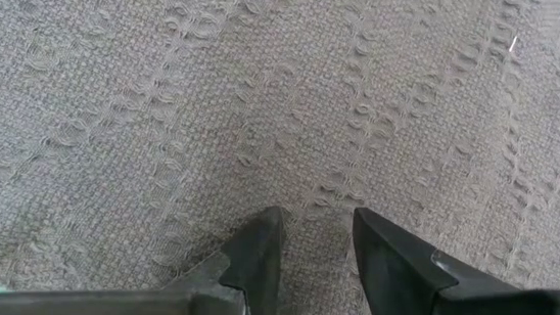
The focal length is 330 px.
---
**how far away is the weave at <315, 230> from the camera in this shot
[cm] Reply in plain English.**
Its depth is about 11.7 centimeters.

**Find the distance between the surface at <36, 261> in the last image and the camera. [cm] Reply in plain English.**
Roughly 10.4 centimeters from the viewpoint.

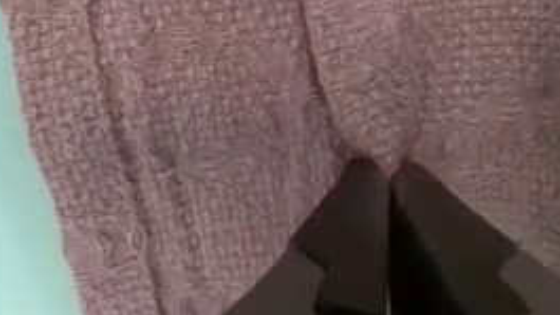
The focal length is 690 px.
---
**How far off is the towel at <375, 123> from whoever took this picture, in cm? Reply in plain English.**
The camera is 11.3 centimeters from the towel at <375, 123>.

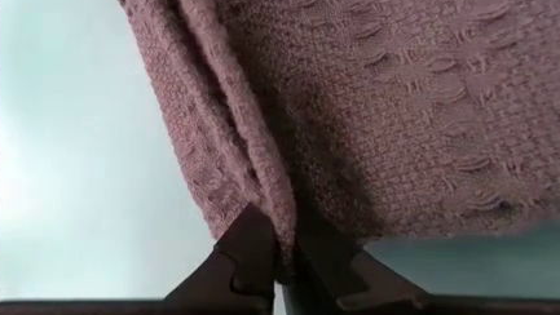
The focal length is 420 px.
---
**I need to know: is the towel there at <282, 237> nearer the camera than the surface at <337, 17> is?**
Yes

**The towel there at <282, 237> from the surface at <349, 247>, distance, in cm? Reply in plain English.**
About 1.5 centimeters.

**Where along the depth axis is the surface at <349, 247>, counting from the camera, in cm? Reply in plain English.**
7.8 centimeters, roughly.

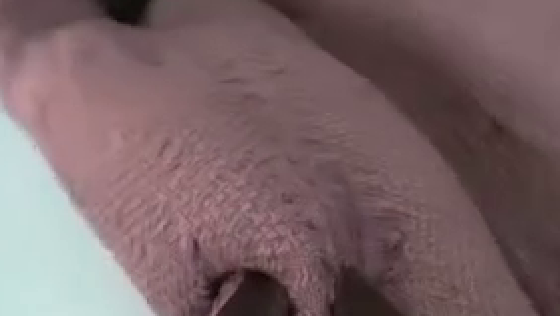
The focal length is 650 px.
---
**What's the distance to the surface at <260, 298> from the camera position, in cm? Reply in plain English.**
8.9 centimeters from the camera.

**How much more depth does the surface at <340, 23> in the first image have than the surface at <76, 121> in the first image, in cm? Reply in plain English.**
Looks like 2.2 centimeters.

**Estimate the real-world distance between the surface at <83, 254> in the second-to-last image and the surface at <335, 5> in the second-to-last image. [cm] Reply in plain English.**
Approximately 14.1 centimeters.

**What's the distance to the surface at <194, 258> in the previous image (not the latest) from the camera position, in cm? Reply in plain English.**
It's roughly 14.3 centimeters from the lens.

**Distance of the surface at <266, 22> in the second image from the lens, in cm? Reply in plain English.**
Roughly 10.7 centimeters.

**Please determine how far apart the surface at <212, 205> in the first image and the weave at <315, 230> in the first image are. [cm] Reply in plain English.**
Somewhere around 3.7 centimeters.

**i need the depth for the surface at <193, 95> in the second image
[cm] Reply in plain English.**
Around 11.0 centimeters.

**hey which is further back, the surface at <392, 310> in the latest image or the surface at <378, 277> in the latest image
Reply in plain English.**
The surface at <378, 277> in the latest image is the more distant one.

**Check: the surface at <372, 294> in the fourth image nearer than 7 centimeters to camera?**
No

